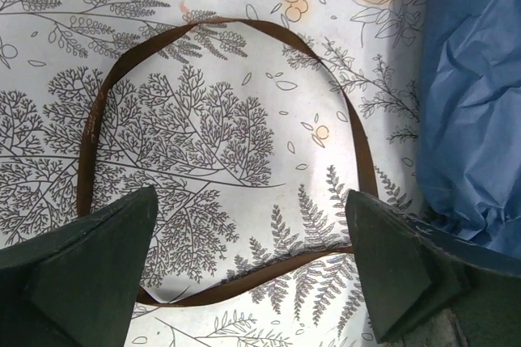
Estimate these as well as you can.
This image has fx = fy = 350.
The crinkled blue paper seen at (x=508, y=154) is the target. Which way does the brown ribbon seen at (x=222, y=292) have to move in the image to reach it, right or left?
right
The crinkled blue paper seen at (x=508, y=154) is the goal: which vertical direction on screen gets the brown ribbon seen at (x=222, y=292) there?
up
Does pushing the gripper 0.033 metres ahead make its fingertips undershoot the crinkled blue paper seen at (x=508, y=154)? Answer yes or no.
No
